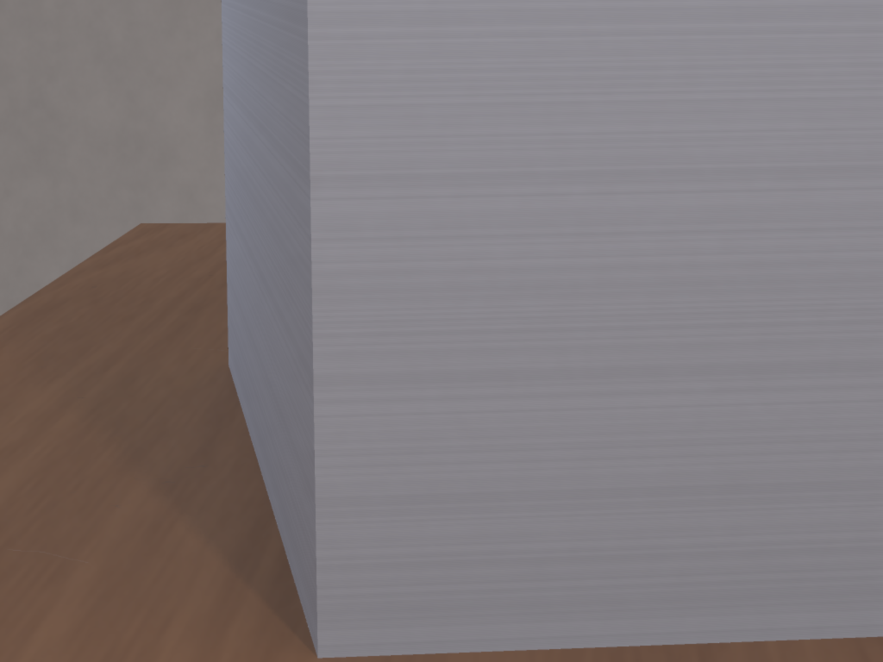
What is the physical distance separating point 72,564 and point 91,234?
3.43 metres

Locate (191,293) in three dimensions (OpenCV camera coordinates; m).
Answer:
(-0.075, -0.011, 0.860)

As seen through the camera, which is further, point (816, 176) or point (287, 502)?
point (287, 502)

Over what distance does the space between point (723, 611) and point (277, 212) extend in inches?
4.49

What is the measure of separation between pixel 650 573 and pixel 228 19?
274 mm

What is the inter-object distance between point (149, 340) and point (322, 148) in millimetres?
358

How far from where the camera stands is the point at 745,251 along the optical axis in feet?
1.36

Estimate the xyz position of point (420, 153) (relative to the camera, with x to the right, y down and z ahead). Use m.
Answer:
(-0.003, -0.025, 0.408)

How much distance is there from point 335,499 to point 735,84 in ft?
0.27

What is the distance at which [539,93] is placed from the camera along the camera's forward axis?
0.41 metres

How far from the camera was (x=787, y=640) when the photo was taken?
0.42 meters

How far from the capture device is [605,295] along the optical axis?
41.3cm

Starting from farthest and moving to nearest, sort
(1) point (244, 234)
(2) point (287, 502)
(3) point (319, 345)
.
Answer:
(1) point (244, 234) → (2) point (287, 502) → (3) point (319, 345)

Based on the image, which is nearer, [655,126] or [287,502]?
[655,126]

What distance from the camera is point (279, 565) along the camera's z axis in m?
0.48

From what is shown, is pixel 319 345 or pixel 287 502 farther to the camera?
pixel 287 502

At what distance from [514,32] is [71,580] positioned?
0.12 metres

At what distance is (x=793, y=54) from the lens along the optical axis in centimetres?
41.2

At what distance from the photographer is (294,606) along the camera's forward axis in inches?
17.65

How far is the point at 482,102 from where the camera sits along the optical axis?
40.8 centimetres

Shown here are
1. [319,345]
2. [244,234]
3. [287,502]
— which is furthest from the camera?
[244,234]

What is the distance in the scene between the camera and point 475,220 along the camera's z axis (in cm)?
41.0

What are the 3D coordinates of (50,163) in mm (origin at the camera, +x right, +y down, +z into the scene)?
(-530, -227, 3894)
